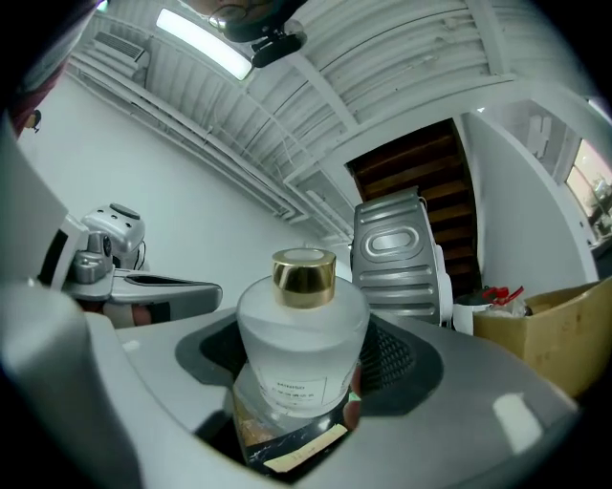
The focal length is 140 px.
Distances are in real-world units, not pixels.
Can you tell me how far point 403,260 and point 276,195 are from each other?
1770mm

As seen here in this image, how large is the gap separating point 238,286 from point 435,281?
1898 mm

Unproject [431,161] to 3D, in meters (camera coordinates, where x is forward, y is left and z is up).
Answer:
(1.154, -1.315, 0.837)

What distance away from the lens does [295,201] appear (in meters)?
2.048

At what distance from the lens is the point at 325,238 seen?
2943mm

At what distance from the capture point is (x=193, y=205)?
57.36 inches

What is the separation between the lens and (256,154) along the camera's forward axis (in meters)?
1.763

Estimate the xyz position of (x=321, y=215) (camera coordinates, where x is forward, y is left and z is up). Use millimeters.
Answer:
(2222, -220, 392)

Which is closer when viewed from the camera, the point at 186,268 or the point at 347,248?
the point at 186,268

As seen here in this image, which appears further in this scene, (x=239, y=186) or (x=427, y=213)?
(x=239, y=186)

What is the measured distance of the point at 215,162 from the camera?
5.138ft

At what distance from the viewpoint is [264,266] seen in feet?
6.628

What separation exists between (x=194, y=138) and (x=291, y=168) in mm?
1281

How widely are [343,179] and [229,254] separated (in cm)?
167.4

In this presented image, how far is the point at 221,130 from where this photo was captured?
4.703 feet

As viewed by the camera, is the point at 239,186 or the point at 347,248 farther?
the point at 347,248

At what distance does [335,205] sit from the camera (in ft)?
7.727
